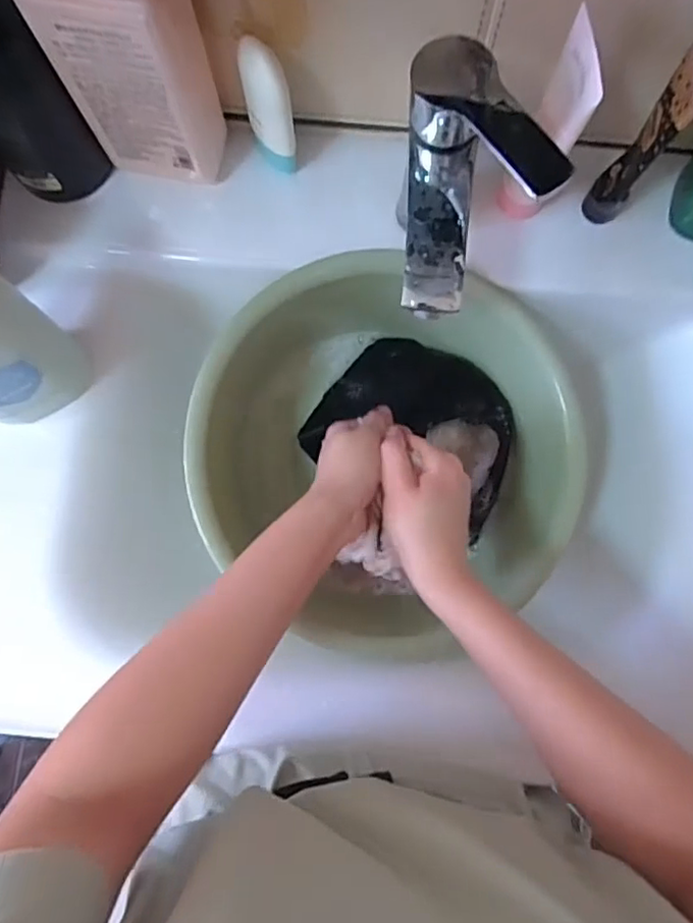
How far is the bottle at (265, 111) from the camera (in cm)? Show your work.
Opposite edges: (253, 36), (281, 170)
True size ≈ 10.3 cm
Size in pixels = sqrt((281 - 253)^2 + (170 - 36)^2) = 137 px
Focal length ≈ 620 px
Depth = focal length * true size / size in pixels = 620 * 10.3 / 137 = 46.6 cm
